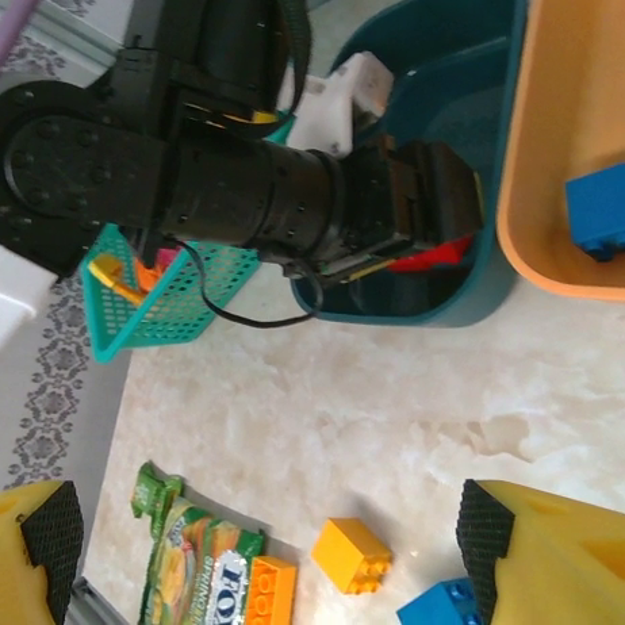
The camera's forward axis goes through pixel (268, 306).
Relative to the gripper's fingertips, what are the x, y and z of the green snack packet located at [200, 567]? Camera axes x right, y down, z forward; units centimeters.
Answer:
(-6.1, 19.7, 37.8)
